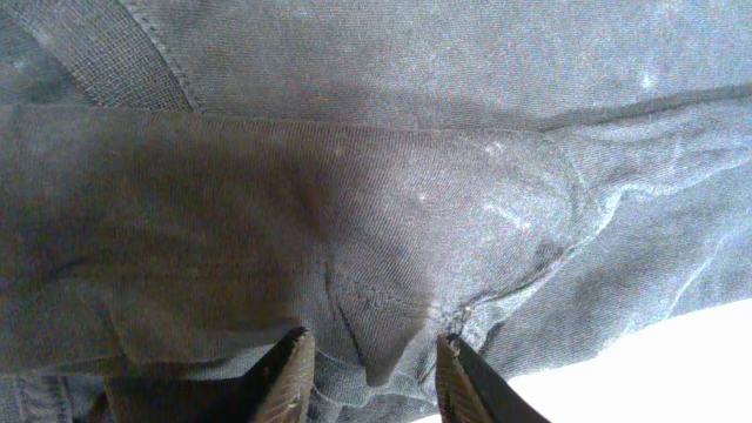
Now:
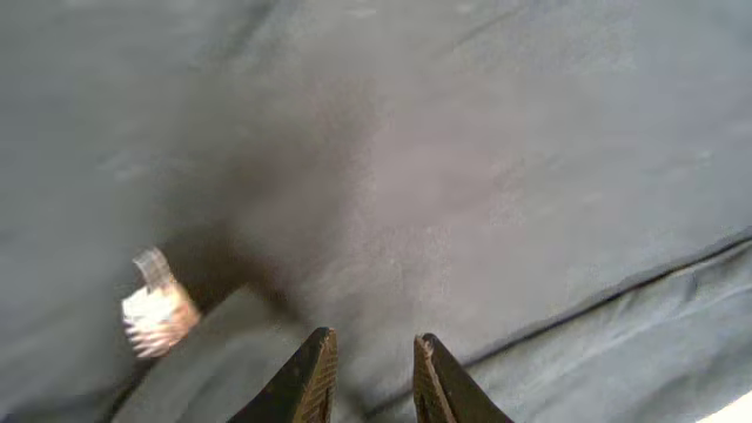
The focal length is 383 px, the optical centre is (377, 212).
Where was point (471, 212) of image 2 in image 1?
out of view
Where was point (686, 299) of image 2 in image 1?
out of view
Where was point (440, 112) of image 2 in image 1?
out of view
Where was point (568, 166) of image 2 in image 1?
out of view
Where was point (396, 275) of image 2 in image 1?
out of view
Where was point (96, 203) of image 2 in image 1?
out of view
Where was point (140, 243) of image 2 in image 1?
out of view
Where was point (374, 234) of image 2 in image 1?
out of view
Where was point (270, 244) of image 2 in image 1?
out of view
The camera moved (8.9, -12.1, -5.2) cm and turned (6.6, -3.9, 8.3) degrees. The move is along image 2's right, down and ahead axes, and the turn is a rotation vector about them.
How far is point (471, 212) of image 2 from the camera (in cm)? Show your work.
In image 1: out of view, so can't triangulate
Depth: about 18.3 cm
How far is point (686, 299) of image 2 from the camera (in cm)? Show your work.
In image 1: out of view, so can't triangulate
Depth: about 21.6 cm
